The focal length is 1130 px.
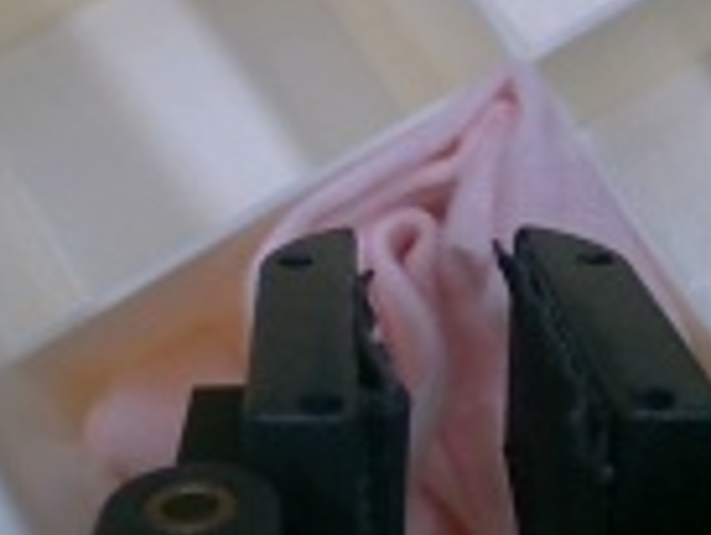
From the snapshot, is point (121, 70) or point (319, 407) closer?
point (319, 407)

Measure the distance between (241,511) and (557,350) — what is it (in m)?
0.03

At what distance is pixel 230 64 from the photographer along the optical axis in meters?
0.17

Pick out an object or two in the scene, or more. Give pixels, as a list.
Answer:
- soft pink cloth (474,168)

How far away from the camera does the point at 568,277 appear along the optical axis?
0.09m

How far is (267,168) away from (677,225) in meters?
0.06

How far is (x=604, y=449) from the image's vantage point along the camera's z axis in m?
0.08

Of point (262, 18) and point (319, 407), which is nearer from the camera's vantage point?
point (319, 407)

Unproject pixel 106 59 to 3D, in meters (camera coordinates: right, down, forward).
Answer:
(-0.038, -0.032, 0.171)

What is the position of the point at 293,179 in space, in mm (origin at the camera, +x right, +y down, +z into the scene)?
(-9, -13, 168)

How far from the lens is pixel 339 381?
78mm

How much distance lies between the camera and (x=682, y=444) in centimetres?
7.3

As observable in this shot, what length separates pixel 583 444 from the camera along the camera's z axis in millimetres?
79

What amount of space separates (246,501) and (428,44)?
0.312 ft

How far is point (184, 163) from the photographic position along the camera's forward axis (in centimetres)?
16.8

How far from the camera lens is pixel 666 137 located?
0.561 feet
